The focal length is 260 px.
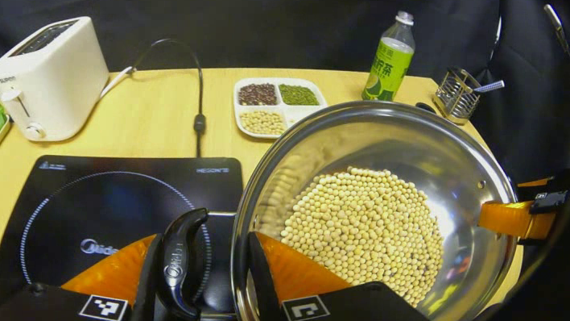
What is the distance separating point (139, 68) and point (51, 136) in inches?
11.82

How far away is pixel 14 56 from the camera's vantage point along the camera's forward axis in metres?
0.18

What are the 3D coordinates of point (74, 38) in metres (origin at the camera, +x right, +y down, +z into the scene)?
(-0.304, -0.205, 0.245)

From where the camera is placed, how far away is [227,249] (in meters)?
0.20

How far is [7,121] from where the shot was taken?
9.74 inches

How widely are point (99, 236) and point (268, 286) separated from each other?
0.18m

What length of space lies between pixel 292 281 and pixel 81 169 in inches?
9.91

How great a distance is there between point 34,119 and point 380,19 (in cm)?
77.2

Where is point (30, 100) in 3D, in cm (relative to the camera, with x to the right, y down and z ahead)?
(-32.3, -7.9, 20.2)

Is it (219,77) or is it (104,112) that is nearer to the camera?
(104,112)

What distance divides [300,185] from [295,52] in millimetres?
477

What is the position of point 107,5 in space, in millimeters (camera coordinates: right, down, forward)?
(-345, -363, 341)

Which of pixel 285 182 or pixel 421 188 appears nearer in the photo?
pixel 285 182

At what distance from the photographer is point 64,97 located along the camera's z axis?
0.25 m

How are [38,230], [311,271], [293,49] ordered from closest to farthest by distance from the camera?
[311,271] < [38,230] < [293,49]

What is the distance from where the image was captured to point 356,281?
0.17 m

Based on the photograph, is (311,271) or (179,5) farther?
(179,5)

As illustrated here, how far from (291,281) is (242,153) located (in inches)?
9.85

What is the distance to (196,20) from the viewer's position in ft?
1.45

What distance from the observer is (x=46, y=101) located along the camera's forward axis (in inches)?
8.66

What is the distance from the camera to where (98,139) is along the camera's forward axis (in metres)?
0.30

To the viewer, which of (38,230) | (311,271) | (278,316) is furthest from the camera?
(38,230)

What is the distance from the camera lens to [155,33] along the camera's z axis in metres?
0.43
